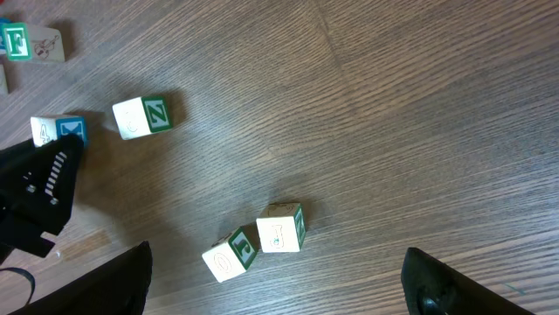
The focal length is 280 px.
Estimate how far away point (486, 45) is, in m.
0.180
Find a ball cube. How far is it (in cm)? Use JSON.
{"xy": [53, 126], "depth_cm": 25.0}
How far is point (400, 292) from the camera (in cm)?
22.9
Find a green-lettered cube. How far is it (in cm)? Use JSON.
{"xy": [230, 256], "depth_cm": 22.9}
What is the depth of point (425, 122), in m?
0.198
